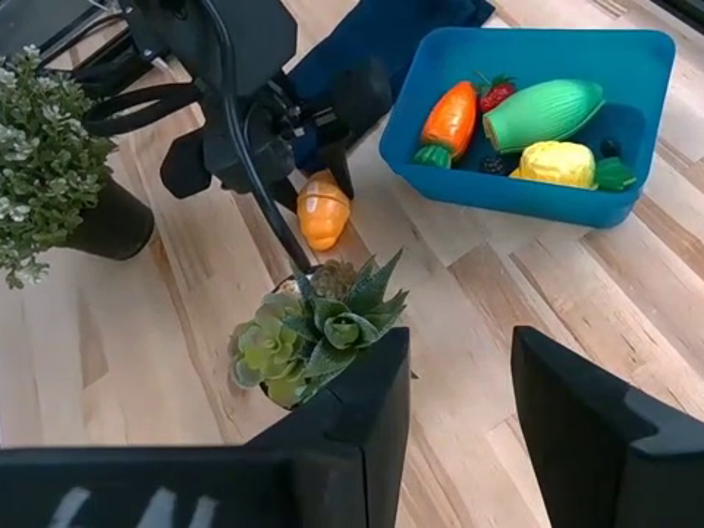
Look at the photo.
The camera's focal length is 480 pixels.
Prompt: Looking at this shot, are the fingertips on the left side of the spiky potted plant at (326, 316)?
Response: no

Prompt: Is the blue tupperware to be moved right or left in the image to line up with the gripper, which stays still?
Response: left

Prompt: Along the gripper's pointing axis, does a displacement of 10 cm bring the fingertips beyond the plane level with the carrot?
Response: no

Prompt: Pick the blue tupperware as your reference: is the carrot to the left or to the right in the frame?
Response: left

